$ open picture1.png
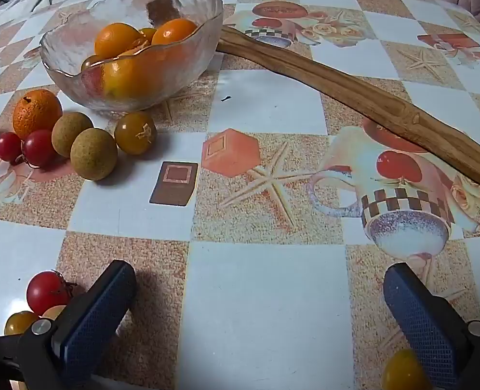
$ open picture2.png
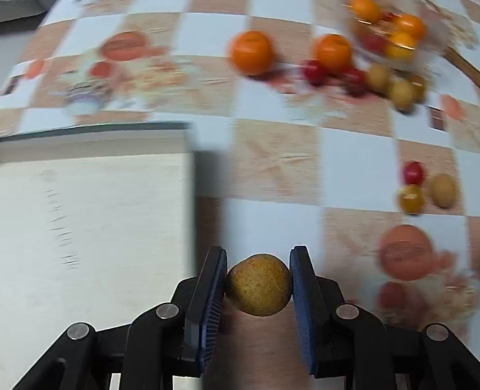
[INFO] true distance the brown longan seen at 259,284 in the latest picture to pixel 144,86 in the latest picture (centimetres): 19.4
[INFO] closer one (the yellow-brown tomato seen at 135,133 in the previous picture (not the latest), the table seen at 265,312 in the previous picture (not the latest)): table
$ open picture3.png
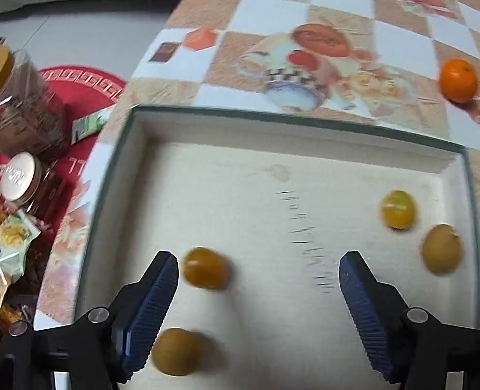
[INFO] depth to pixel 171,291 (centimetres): 10.8
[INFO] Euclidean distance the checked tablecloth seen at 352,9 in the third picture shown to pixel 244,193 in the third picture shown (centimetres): 22.3
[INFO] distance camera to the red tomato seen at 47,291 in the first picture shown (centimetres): 9.7
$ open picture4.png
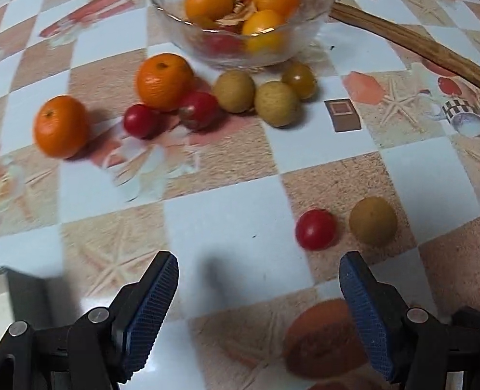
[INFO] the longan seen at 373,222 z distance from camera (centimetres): 13.4
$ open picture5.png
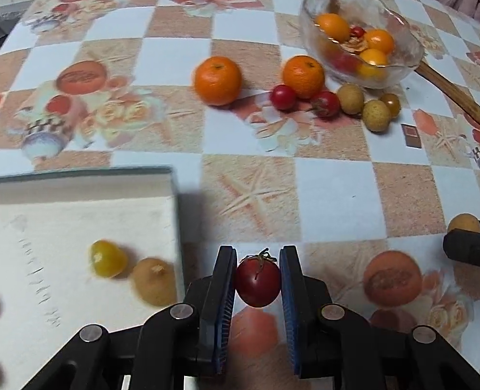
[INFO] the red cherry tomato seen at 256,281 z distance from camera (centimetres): 10.6
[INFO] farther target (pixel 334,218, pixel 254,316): pixel 334,218
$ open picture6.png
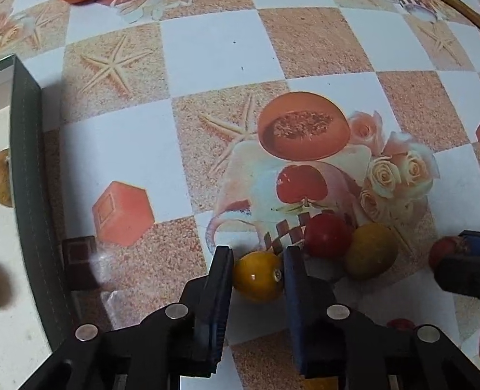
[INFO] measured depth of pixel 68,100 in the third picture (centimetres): 45.5
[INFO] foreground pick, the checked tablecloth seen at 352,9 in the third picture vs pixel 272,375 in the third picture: pixel 272,375 in the third picture
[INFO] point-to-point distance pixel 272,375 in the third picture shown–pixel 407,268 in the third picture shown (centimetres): 9.8
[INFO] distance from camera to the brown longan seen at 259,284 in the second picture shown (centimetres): 10.5
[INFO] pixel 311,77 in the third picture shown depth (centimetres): 20.7
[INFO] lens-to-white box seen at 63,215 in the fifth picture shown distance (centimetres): 17.3
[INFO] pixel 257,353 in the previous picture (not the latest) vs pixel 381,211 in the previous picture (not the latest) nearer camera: pixel 257,353 in the previous picture (not the latest)
